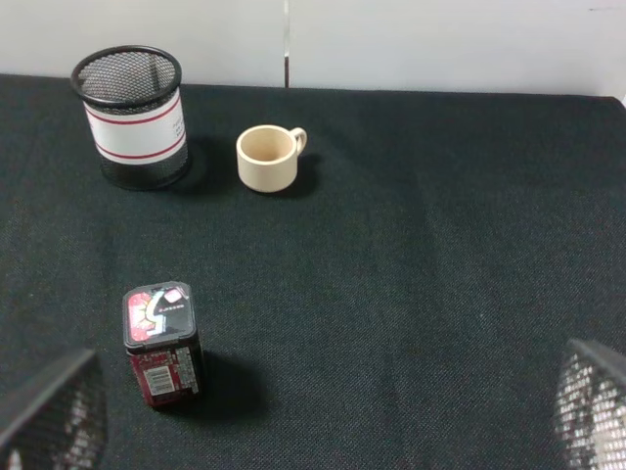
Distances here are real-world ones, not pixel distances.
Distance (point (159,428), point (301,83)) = 437 mm
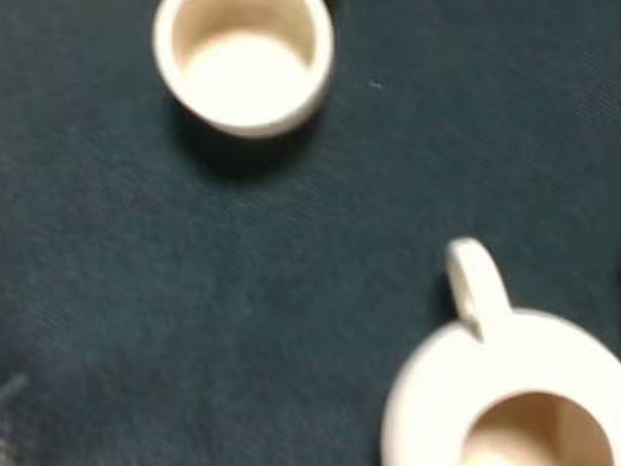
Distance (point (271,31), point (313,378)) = 124 mm
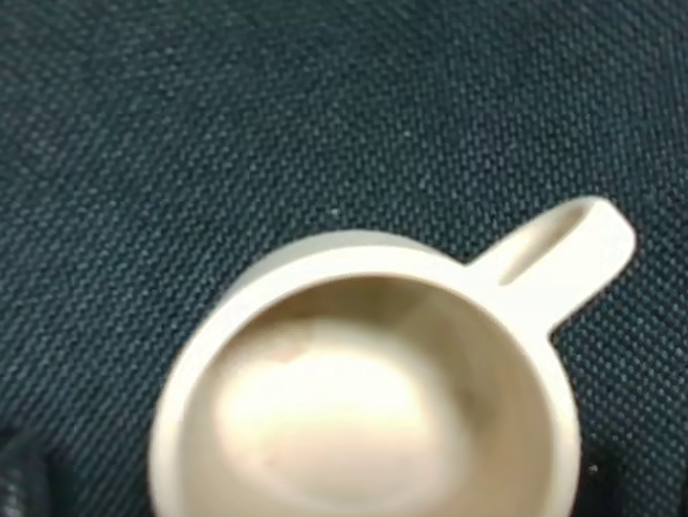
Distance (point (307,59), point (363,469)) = 68 mm
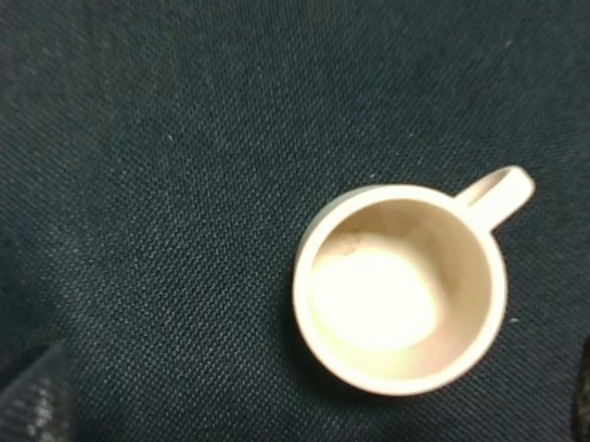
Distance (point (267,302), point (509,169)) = 83 mm
